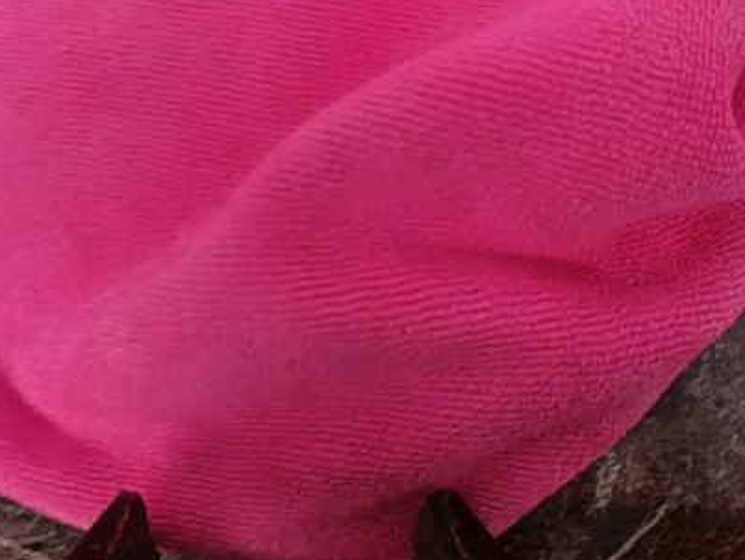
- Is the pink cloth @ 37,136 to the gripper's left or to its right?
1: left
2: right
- 1
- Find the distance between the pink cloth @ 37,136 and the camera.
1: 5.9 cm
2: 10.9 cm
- 2
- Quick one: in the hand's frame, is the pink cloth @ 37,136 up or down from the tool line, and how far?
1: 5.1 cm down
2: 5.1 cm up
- 2
